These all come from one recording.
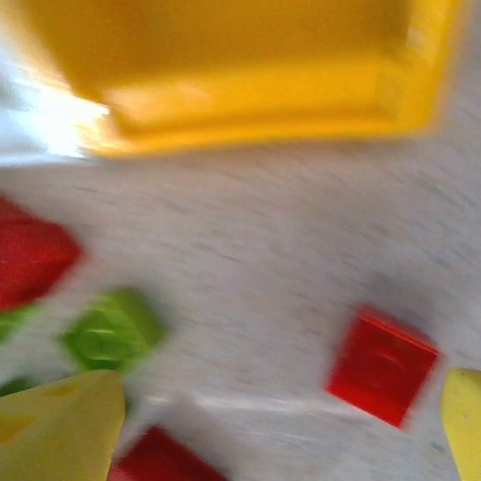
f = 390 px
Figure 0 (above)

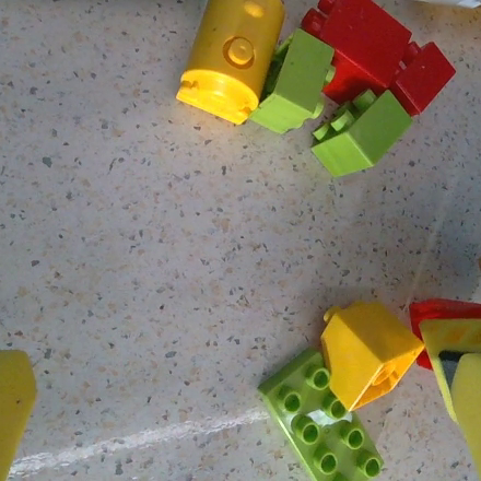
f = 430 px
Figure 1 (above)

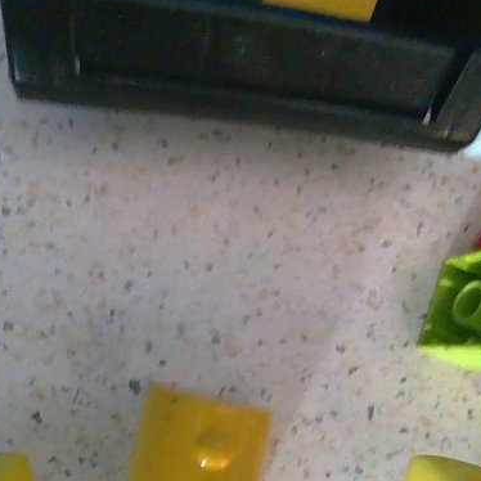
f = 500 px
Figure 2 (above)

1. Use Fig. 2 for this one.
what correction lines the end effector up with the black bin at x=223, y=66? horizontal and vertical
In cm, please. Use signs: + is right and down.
(0.0, -6.8)
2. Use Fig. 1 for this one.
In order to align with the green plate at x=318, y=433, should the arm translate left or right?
right
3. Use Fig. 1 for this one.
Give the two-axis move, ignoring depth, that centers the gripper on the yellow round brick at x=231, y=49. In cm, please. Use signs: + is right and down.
(-0.5, -5.6)
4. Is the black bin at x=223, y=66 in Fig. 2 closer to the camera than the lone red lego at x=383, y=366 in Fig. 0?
yep
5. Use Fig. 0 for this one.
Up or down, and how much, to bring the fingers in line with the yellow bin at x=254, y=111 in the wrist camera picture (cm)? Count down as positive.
-5.5
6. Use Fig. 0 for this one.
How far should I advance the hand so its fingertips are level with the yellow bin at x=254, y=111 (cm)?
6.2
